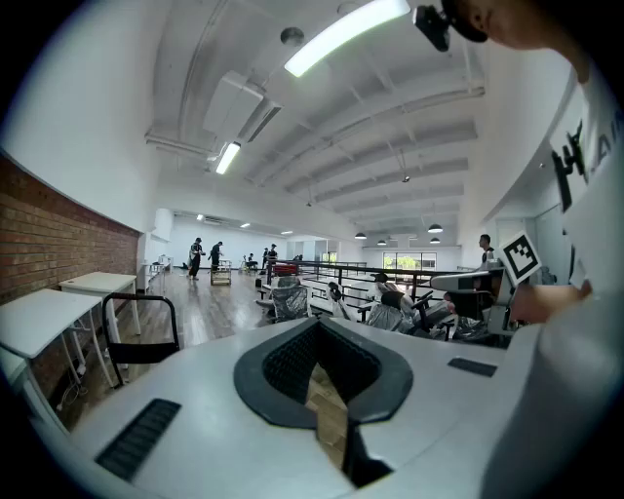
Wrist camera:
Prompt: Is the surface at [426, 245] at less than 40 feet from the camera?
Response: Yes

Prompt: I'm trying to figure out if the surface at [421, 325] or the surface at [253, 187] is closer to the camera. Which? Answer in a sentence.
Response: Between the surface at [421, 325] and the surface at [253, 187], the one more in the foreground is the surface at [421, 325].

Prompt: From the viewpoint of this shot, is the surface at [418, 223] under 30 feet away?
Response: Yes

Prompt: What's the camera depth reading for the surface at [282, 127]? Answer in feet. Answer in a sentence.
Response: The surface at [282, 127] lies at roughly 7.1 feet from the camera.

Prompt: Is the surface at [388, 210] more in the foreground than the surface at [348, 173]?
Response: No

